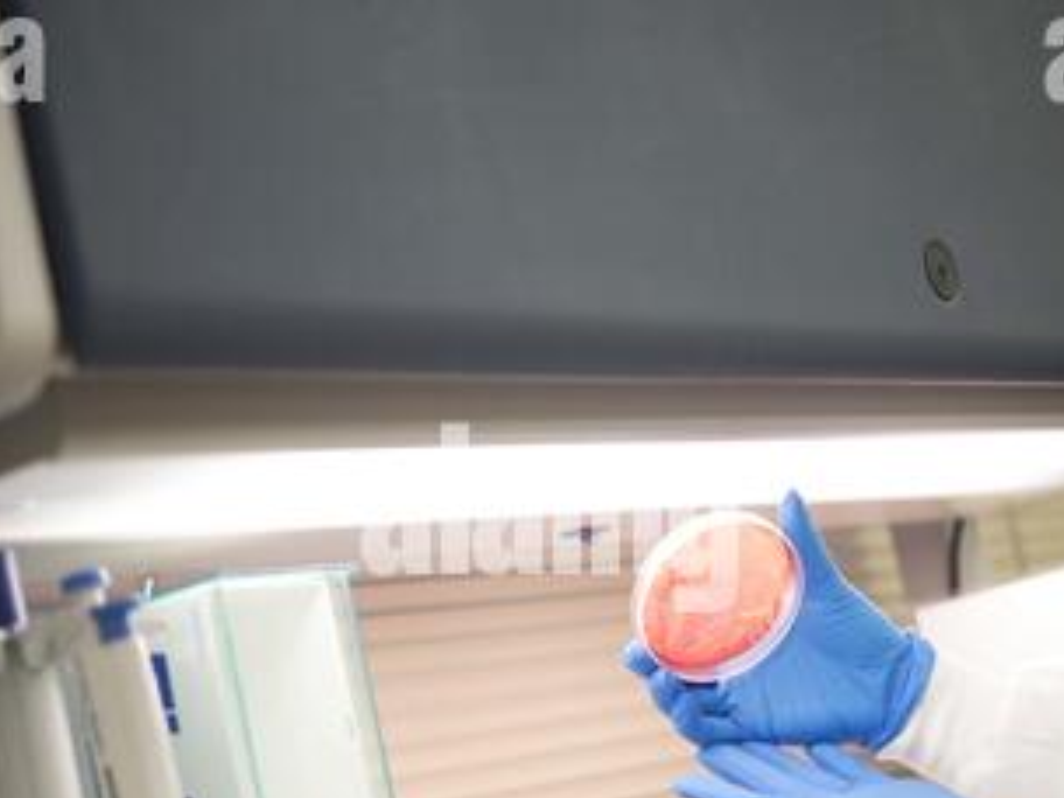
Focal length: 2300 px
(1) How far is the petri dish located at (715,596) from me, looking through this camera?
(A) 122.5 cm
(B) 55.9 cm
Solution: A
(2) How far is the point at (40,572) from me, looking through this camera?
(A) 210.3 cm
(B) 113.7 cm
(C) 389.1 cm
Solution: B
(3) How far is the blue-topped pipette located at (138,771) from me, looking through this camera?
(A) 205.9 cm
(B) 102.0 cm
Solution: B
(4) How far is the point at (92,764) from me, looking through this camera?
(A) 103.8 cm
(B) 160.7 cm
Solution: A
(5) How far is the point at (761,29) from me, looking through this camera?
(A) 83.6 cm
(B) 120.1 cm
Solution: B
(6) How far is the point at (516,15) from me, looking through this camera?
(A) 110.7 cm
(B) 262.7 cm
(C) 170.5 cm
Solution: A
